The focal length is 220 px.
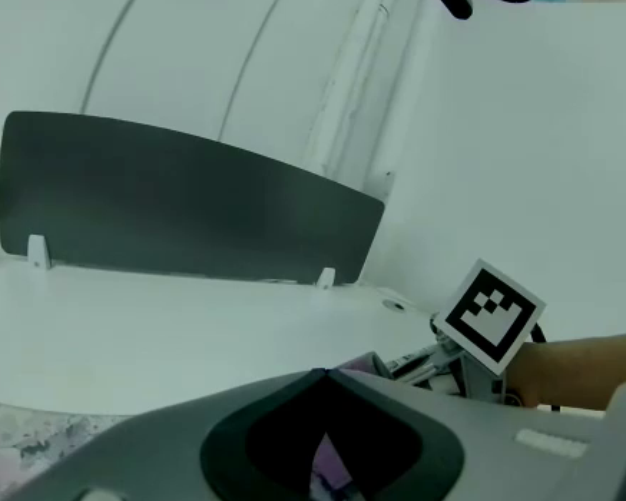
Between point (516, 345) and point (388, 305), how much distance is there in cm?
46.0

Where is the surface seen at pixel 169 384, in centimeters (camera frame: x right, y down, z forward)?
(-14.4, 12.9, 16.9)

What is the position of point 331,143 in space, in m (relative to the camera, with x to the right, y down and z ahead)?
(0.039, -0.236, 0.452)

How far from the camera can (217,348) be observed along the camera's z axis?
0.792ft

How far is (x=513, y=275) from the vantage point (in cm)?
43.5

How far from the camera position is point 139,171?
0.280 metres

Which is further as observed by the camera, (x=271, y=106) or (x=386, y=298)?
(x=386, y=298)

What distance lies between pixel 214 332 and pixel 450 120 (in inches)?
33.28

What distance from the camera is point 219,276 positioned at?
1.348 ft

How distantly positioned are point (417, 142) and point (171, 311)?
0.833 meters

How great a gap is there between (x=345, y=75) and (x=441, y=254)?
546 millimetres

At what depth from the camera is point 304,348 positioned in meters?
0.292

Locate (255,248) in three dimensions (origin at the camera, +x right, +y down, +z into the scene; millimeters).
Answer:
(-113, -5, 422)

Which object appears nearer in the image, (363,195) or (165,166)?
(165,166)

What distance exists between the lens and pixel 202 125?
40.5cm

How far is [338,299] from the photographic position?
0.502m

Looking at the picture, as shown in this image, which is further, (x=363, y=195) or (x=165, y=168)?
(x=363, y=195)

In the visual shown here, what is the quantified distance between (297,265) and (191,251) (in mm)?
221

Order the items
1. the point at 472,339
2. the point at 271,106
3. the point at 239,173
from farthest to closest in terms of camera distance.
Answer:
the point at 271,106 > the point at 239,173 > the point at 472,339

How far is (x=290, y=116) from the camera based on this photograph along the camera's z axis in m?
0.488

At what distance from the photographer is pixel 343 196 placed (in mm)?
470

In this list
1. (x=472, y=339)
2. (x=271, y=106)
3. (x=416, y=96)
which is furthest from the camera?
(x=416, y=96)

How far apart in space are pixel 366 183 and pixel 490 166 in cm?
37.2
